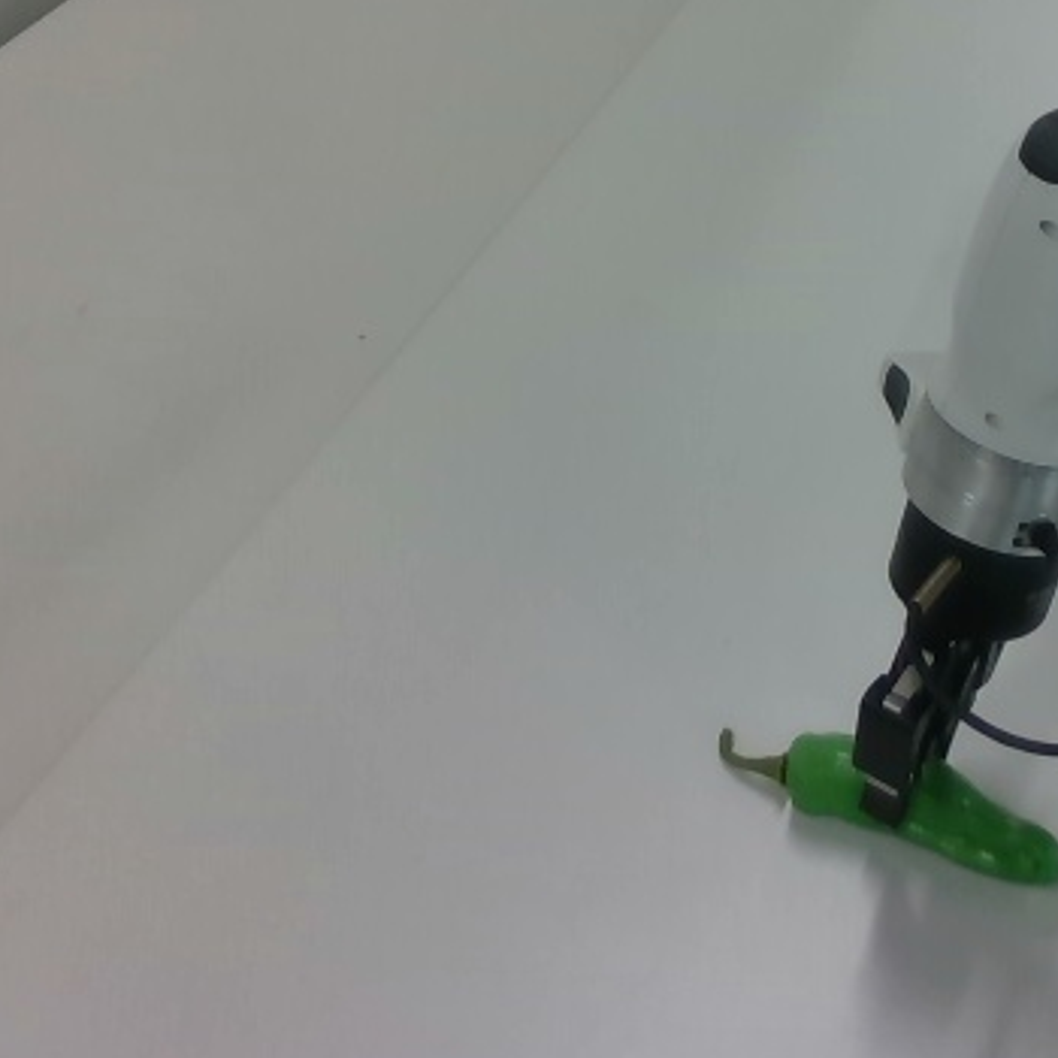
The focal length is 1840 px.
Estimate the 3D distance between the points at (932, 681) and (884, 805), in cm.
8.1
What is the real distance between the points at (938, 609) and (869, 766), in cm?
8.7
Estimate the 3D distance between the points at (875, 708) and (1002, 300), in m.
0.195
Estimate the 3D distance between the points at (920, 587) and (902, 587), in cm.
1.3
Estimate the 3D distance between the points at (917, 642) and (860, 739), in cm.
5.0
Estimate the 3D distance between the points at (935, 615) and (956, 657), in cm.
3.2
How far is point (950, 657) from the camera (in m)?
0.810
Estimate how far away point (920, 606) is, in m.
0.804
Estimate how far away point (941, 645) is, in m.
0.805
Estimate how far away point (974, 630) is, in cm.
79.8
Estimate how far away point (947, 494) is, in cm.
76.7
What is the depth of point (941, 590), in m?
0.794
